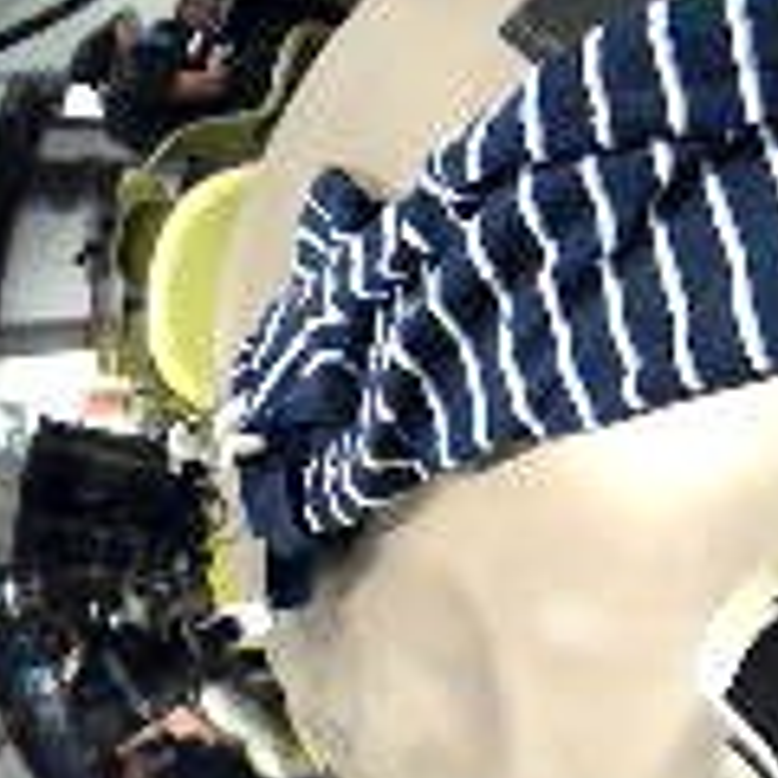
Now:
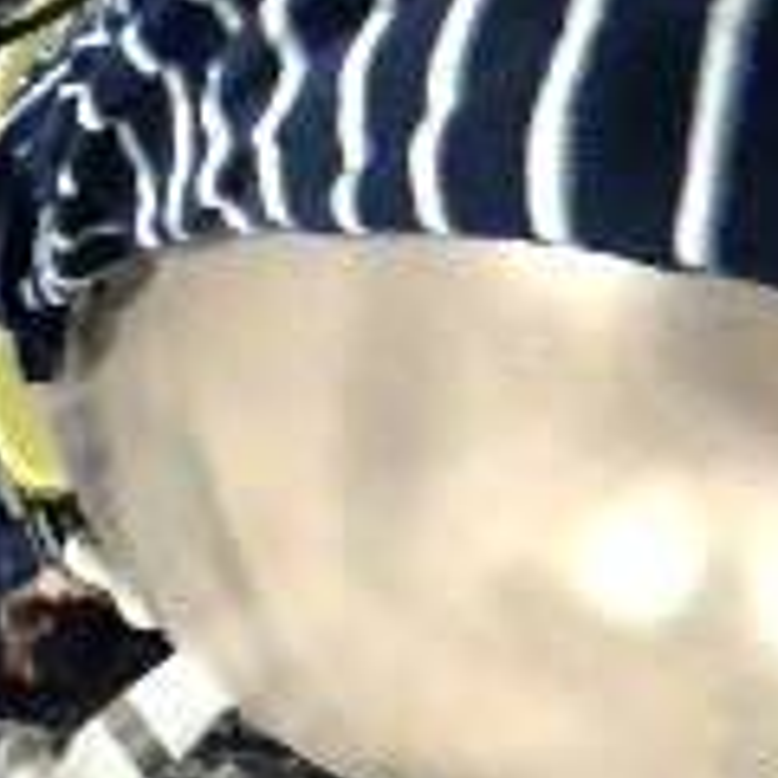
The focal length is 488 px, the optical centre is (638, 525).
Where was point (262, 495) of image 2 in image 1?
[552, 733]
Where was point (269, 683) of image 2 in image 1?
out of view
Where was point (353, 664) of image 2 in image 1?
out of view
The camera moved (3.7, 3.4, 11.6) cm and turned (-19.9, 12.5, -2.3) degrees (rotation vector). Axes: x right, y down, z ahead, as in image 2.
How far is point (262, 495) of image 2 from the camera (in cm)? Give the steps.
Same point in image 1: (552, 733)
Lens distortion: too large to triangulate
Depth by eye: about 16.9 cm
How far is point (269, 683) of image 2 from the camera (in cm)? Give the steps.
Same point in image 1: out of view, so can't triangulate
Depth by eye: about 25.9 cm
